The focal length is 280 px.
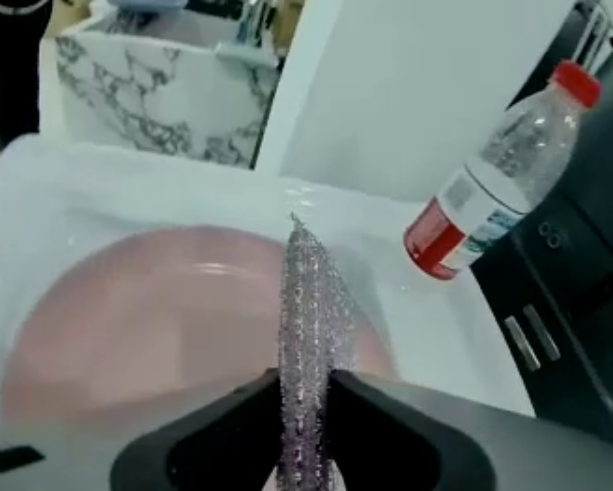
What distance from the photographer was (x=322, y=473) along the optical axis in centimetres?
8.8

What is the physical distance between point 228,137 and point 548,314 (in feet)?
2.326

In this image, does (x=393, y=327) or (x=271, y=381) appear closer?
(x=271, y=381)

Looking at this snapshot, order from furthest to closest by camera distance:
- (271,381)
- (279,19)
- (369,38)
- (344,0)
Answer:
(279,19) → (369,38) → (344,0) → (271,381)

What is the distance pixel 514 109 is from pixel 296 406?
9.08 inches

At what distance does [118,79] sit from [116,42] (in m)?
0.076

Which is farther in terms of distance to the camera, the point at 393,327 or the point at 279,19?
the point at 279,19

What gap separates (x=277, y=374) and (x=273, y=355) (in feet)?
0.343

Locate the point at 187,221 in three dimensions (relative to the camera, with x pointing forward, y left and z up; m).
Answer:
(0.228, 0.101, 0.020)

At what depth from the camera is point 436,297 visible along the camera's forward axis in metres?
0.263

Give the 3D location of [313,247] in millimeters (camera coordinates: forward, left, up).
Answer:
(114, -3, -1)

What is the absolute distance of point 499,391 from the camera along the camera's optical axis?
0.681 ft

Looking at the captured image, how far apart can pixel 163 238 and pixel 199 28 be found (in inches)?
34.31

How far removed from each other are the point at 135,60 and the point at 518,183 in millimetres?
630

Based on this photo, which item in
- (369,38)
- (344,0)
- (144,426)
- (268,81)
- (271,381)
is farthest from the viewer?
(268,81)

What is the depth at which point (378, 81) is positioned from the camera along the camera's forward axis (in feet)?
0.848

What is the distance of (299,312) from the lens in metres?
0.105

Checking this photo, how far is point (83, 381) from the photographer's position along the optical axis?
0.131 metres

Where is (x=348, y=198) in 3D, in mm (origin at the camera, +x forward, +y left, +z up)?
(311, -47, 52)

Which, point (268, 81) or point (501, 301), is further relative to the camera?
point (268, 81)

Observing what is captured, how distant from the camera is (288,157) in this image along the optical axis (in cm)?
32.1

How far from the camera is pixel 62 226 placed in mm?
181

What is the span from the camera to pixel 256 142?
631mm
